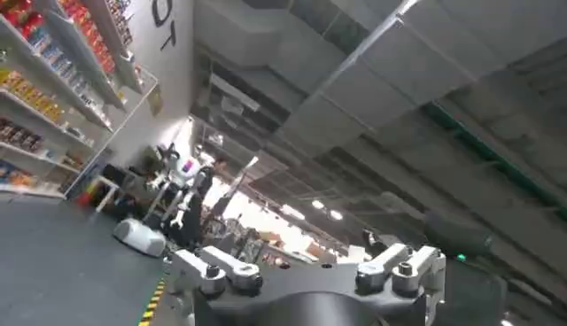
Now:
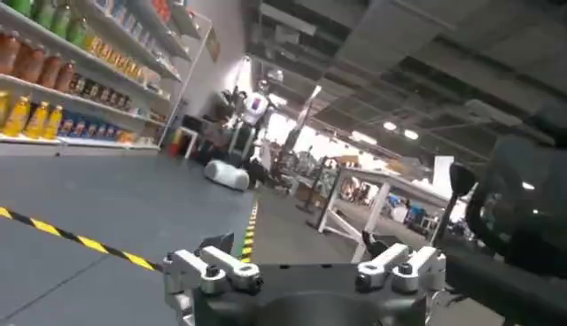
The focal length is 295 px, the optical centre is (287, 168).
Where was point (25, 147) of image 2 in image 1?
out of view
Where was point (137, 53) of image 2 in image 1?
[63, 94]
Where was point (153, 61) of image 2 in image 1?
[81, 105]
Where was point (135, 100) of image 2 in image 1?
[48, 141]
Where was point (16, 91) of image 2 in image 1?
out of view
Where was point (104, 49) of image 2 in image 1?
[22, 84]
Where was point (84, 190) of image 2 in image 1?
out of view
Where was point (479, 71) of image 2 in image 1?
[394, 169]
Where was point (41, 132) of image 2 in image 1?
out of view
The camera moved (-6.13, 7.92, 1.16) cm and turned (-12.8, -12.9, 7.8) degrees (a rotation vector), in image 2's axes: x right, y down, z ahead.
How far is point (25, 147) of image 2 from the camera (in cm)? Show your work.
In image 1: out of view, so can't triangulate
Depth by eye ~ 192.0 cm
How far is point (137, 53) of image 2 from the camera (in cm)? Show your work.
In image 1: (63, 94)
Lens distortion: small
With the camera's turn undone = (63, 94) rotated by (12.8, 12.9, -7.8) degrees = (132, 60)
Shift in y = 60 - 53 = 7 px, too small to triangulate
Depth by eye ~ 303.5 cm
